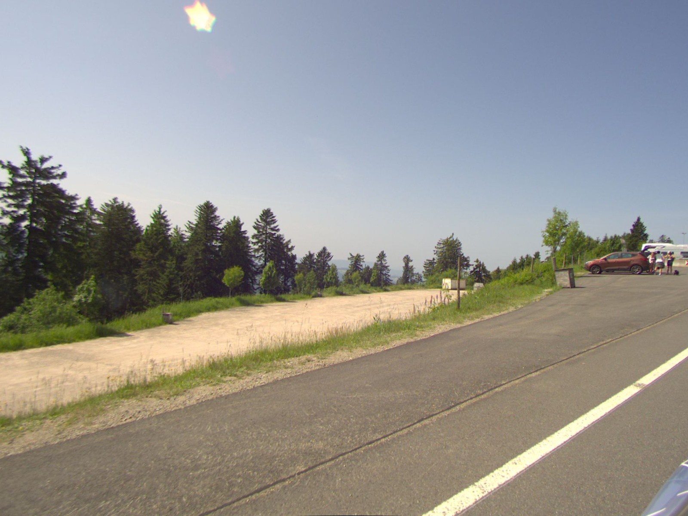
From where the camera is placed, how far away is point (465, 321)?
419 inches

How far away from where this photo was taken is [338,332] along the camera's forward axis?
38.9 metres

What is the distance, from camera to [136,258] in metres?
67.9

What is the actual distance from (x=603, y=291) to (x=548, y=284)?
12.4 ft

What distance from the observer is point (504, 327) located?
9.11m

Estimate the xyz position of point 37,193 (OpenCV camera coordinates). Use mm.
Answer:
(-35409, -7165, 50022)

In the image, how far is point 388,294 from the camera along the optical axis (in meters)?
79.4

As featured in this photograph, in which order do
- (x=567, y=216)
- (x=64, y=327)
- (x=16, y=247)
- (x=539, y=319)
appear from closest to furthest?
(x=539, y=319)
(x=567, y=216)
(x=64, y=327)
(x=16, y=247)

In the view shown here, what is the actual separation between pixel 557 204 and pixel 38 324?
133ft

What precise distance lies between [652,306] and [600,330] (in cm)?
523

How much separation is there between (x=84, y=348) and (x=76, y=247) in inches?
1999

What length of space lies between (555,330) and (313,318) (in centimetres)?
3912

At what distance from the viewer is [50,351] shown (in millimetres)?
27536

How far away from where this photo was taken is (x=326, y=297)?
69.7 meters

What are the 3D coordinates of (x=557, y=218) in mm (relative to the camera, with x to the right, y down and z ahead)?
(15035, -2705, 29646)

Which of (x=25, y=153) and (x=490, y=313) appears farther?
(x=25, y=153)

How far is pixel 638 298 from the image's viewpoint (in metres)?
14.3

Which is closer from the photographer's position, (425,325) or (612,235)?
(425,325)

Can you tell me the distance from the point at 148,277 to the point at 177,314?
26.0 m

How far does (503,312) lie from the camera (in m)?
12.2

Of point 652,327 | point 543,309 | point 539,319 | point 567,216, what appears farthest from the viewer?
point 567,216

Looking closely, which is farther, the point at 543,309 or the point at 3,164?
the point at 3,164

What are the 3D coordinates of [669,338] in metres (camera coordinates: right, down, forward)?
(5.80, 1.37, 7.49)
